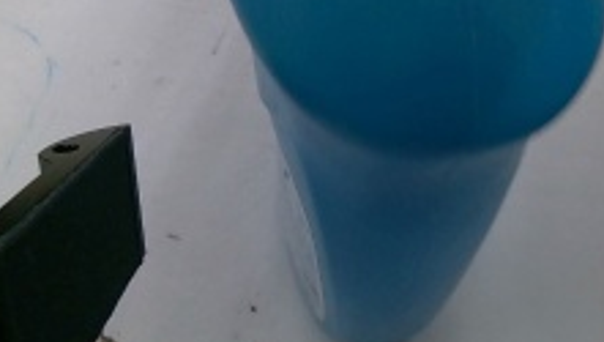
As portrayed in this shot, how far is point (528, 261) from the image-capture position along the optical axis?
22.1 centimetres

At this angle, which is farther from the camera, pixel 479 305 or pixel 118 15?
pixel 118 15

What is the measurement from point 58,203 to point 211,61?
0.621 ft

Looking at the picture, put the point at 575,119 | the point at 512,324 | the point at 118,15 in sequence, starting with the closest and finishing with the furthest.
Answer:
the point at 512,324 < the point at 575,119 < the point at 118,15

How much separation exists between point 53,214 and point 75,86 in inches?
7.73

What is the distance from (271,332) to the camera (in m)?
0.214

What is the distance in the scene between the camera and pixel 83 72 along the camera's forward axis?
0.264 m

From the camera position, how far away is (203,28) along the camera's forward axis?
0.891ft

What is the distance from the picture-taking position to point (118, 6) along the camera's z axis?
0.279 metres

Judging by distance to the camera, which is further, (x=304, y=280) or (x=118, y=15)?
(x=118, y=15)

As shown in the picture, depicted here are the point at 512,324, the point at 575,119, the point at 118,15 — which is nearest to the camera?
the point at 512,324

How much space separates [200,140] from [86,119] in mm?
50

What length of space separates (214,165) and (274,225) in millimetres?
36

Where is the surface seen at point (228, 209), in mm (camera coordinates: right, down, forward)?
(-28, 15, 235)

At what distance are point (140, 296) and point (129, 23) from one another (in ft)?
0.416

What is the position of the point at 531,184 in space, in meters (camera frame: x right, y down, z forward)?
(0.092, 0.005, 0.234)

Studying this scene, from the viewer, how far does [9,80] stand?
263mm

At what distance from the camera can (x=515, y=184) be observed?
0.234 metres

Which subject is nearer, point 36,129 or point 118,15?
point 36,129

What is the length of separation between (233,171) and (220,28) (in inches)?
2.85

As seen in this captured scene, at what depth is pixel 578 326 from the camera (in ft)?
0.692

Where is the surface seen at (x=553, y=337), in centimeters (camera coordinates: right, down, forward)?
(9.0, 6.0, 21.0)

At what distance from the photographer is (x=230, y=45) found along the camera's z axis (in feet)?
0.878
